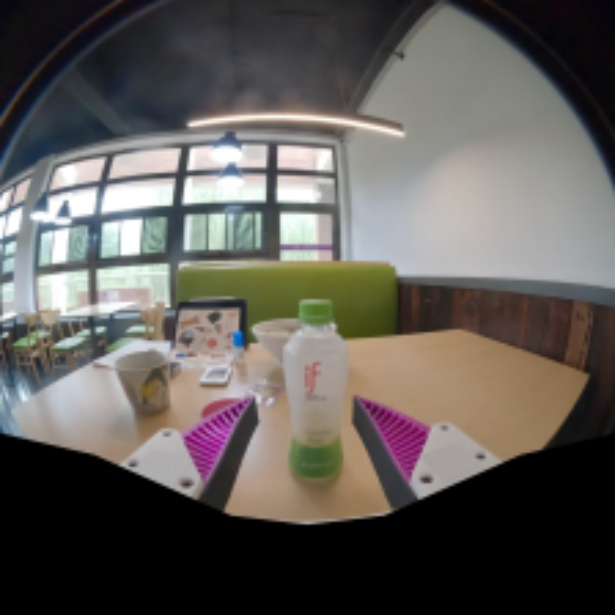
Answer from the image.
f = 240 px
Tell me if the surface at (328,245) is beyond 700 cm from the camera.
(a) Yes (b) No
b
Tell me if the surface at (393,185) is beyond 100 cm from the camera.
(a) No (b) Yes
b
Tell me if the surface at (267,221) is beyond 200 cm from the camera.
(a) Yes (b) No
a
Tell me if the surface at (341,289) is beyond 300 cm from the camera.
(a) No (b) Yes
a
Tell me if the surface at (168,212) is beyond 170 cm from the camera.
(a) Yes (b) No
a
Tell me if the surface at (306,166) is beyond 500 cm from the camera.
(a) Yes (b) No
b
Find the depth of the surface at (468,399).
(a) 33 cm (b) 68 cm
a
